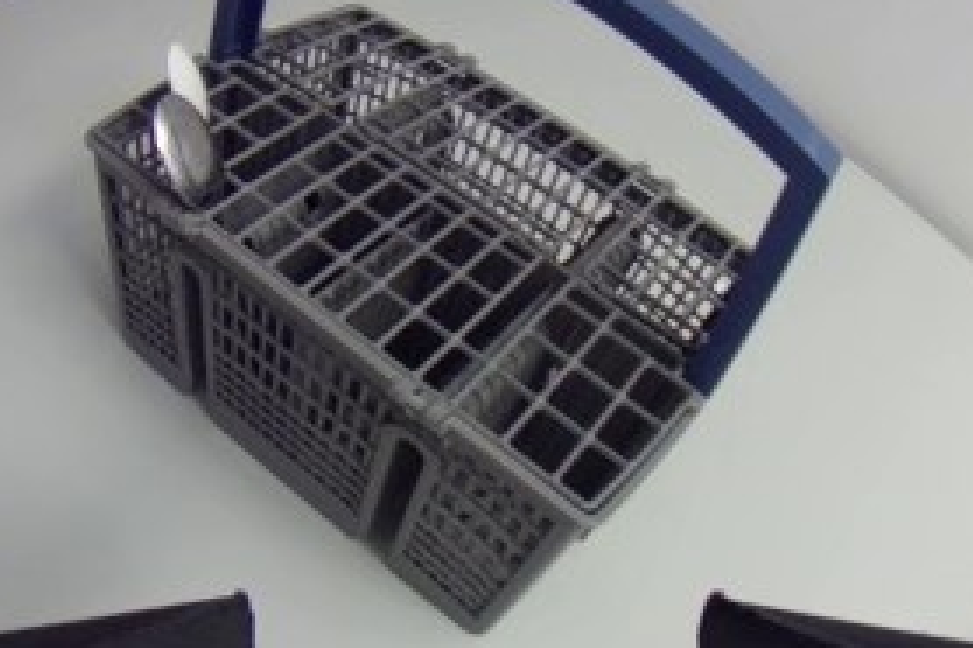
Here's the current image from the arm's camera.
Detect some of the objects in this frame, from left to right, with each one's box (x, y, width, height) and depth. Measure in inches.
- gray metal object: [91, 7, 655, 623]; 9.8 in
- gray metal object: [150, 91, 74, 116]; 8.7 in

